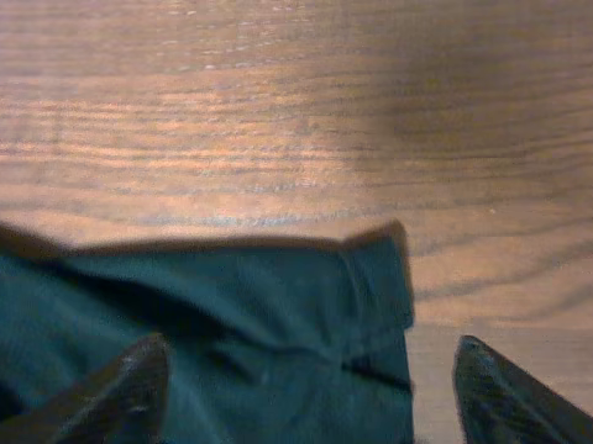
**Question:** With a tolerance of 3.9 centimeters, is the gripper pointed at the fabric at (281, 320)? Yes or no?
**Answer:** no

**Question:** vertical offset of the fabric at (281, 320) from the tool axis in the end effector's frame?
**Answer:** down by 6.8 centimeters

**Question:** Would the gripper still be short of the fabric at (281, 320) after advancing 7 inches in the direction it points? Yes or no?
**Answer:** no

